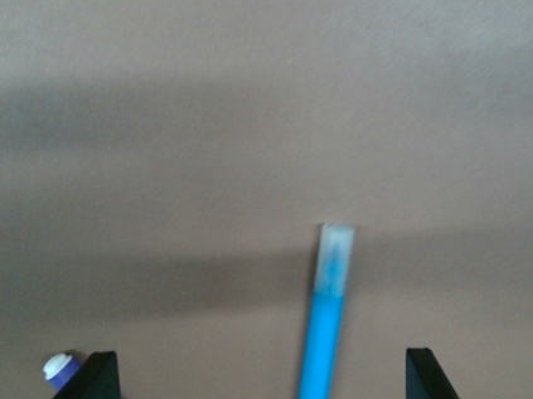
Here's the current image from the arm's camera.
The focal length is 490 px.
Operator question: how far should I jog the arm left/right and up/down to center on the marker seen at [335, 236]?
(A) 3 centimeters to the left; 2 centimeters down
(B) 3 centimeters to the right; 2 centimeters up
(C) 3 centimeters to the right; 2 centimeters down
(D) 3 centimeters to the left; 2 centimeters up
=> B
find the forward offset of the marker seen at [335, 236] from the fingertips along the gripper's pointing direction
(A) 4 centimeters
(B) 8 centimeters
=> B
